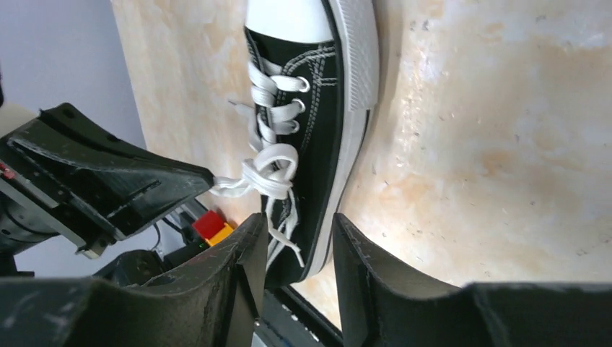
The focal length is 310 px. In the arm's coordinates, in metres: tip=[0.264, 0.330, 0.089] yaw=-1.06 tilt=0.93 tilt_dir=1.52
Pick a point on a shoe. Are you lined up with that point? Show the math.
Shoe: at (311, 36)
Where the gripper would land if lowered vertically: (389, 176)
Error right in the image ~ -0.030 m
Error up in the image ~ 0.079 m
Image right, in the arm's axes = (cos(yaw), sin(yaw)) = (cos(-1.06), sin(-1.06)) = (0.489, -0.872)
Image up, in the arm's axes = (-sin(yaw), cos(yaw)) = (0.872, 0.489)
Move = error right * image right + error up * image up = -0.030 * (0.489, -0.872) + 0.079 * (0.872, 0.489) = (0.054, 0.065) m
Goal = tip + move = (0.264, 0.330) + (0.054, 0.065) = (0.318, 0.395) m
Distance to move = sqrt(0.054**2 + 0.065**2) = 0.085 m
Lined up (within 0.02 m)? 0.085 >= 0.02, so no
